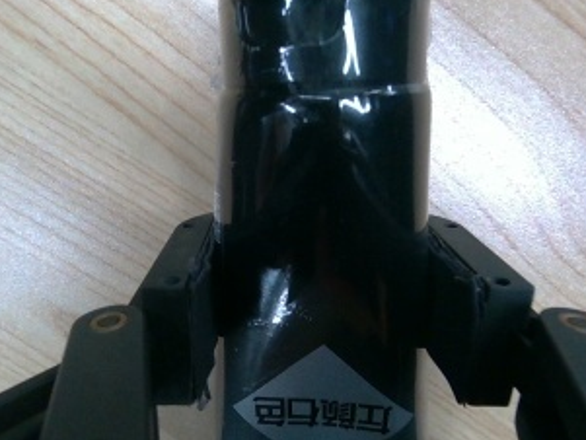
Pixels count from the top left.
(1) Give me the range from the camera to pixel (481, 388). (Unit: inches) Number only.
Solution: 2.8
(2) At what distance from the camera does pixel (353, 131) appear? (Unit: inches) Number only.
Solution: 2.5
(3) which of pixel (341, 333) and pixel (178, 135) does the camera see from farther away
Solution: pixel (178, 135)
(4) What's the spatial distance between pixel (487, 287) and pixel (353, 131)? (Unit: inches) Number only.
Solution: 1.3
